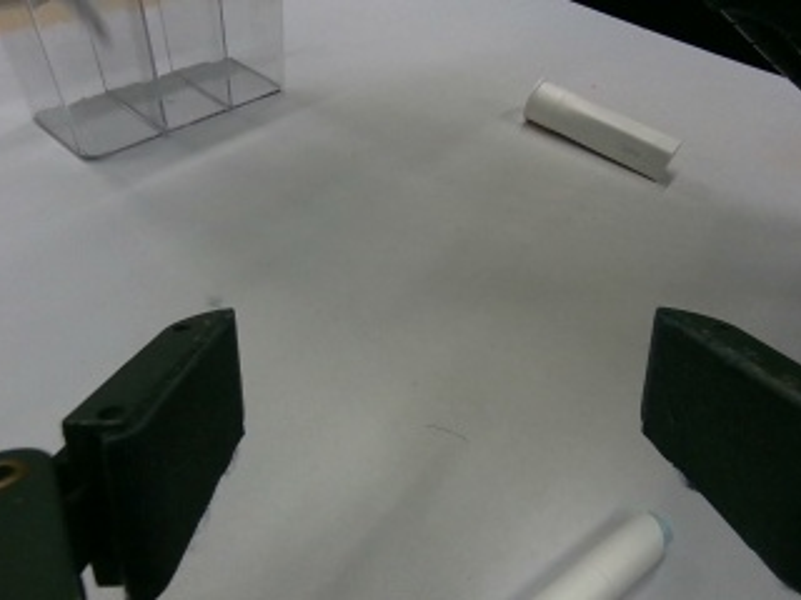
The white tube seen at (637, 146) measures 2.3 centimeters across.
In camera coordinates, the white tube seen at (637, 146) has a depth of 30.3 centimeters.
